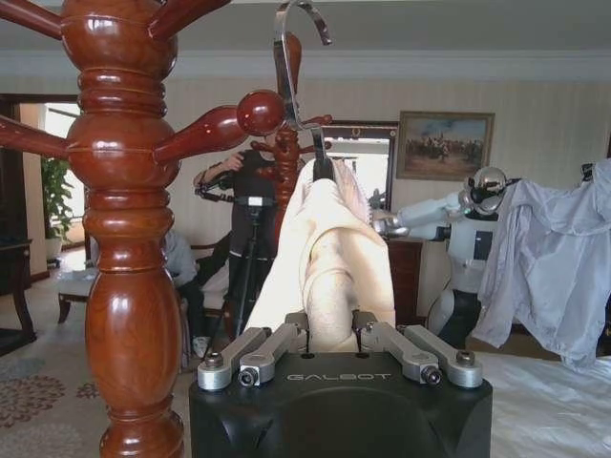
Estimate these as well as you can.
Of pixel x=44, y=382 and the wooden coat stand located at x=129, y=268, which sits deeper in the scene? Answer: Pixel x=44, y=382.
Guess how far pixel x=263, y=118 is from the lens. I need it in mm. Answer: 244 mm.
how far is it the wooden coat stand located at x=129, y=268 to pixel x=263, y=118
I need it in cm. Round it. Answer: 17 cm.
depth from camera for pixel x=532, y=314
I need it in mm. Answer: 1389 mm.
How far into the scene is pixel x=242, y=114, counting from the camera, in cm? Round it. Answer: 25 cm.
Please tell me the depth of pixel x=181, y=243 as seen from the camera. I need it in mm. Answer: 2944 mm.
